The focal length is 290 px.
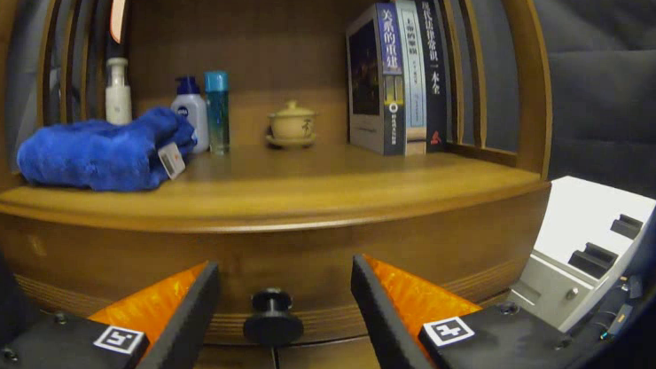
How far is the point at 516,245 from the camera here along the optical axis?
25.0 centimetres

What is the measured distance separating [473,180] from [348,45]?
1.265 ft

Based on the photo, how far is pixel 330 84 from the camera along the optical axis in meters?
0.540

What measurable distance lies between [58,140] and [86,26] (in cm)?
25.0

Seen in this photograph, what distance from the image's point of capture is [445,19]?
0.340m

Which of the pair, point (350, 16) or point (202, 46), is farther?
point (350, 16)

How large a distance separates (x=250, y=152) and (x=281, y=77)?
191 millimetres

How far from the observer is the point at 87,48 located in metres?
0.267

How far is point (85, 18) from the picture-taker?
0.241 m

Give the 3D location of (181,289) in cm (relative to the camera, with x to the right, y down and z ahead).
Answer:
(-6.5, 5.9, 11.5)

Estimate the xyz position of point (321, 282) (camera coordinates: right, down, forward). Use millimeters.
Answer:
(-3, 81, 199)

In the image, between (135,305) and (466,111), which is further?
(466,111)

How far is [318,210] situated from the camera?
0.203 m

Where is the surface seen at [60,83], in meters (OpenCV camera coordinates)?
(-0.341, -0.138, 0.231)

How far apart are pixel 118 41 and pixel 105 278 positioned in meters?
0.480

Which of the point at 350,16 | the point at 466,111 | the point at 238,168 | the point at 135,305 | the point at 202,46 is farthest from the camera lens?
the point at 350,16

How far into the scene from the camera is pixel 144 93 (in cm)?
46.1

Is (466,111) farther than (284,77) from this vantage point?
No

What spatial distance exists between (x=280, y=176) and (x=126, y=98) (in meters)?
0.331

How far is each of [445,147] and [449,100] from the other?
8.1 cm

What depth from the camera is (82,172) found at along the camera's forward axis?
0.188 metres

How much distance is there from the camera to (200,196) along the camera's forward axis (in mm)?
220

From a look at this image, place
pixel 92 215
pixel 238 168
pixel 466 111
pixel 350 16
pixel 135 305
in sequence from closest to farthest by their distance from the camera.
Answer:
pixel 135 305 < pixel 92 215 < pixel 238 168 < pixel 466 111 < pixel 350 16
